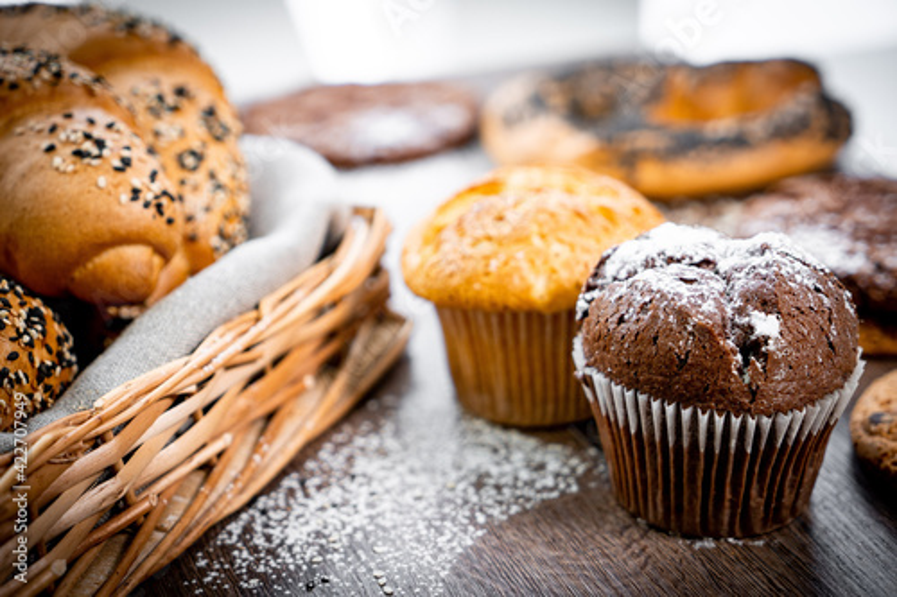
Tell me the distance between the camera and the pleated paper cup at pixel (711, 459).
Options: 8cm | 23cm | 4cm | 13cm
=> 23cm
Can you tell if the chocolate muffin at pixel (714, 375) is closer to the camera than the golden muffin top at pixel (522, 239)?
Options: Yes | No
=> Yes
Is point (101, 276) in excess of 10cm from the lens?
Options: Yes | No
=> Yes
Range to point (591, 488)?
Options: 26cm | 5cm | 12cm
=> 26cm
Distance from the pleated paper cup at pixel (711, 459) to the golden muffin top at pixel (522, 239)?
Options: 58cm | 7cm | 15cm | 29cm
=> 7cm
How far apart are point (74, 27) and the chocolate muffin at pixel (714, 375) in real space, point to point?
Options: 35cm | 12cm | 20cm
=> 20cm
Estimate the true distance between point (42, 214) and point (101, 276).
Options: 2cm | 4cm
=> 2cm
